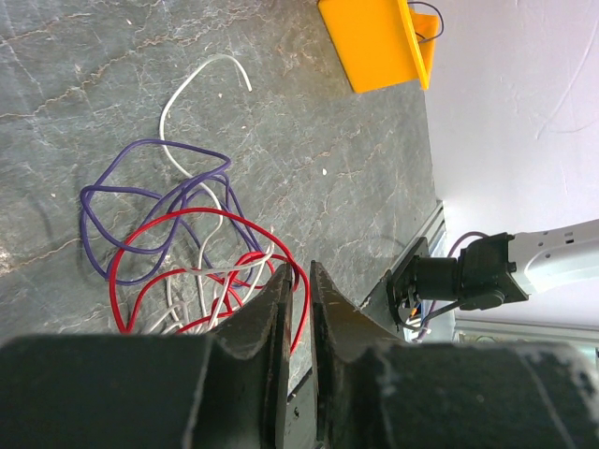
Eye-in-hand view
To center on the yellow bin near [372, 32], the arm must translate right.
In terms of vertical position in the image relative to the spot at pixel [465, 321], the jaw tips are further up.
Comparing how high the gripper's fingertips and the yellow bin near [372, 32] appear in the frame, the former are lower.
